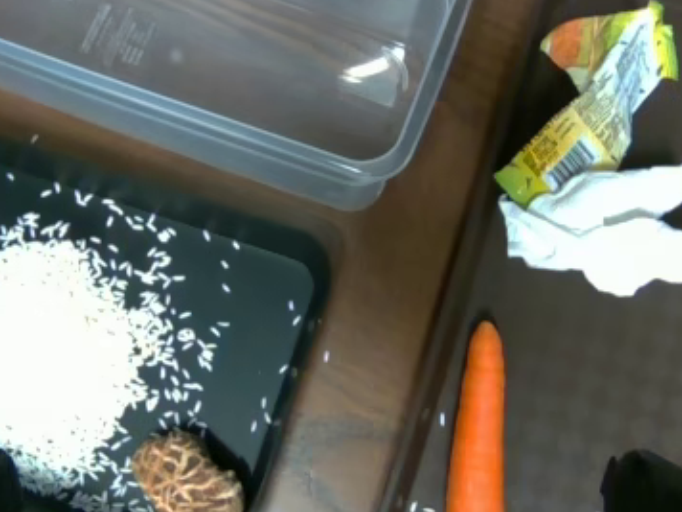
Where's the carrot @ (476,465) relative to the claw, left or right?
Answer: The answer is right.
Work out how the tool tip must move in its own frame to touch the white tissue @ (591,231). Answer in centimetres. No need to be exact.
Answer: Move the gripper 14cm to the right, 6cm down and 23cm forward.
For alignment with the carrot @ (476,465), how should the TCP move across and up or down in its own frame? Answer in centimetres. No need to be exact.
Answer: The alignment correction needed for the carrot @ (476,465) in gripper coordinates is 8cm to the right and 16cm down.
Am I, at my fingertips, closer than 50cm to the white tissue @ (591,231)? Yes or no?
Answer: Yes
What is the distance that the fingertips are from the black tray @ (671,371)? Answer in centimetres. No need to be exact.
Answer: 31cm from the fingertips.
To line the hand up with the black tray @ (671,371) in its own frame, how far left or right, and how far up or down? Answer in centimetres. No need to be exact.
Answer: The in-plane displacement from the gripper axis to the black tray @ (671,371) amounts to 19cm to the right and 13cm down.
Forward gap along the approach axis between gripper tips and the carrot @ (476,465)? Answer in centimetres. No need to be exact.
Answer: I'd say 17cm.
